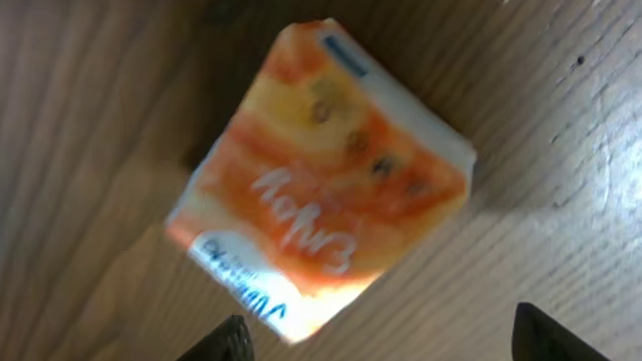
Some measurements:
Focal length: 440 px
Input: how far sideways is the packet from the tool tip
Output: Left: 8 mm.
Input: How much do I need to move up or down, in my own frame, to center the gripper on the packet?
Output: Up: 36 mm.
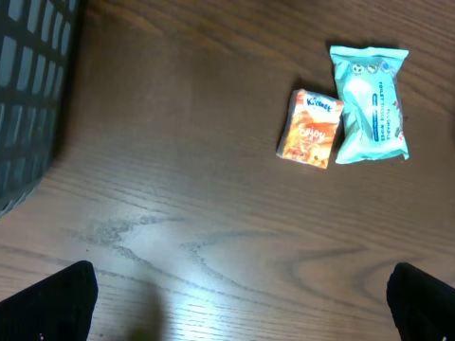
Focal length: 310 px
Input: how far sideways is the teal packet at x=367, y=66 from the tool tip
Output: Right: 129 mm.
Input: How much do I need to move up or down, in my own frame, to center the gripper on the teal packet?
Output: Up: 31 mm.
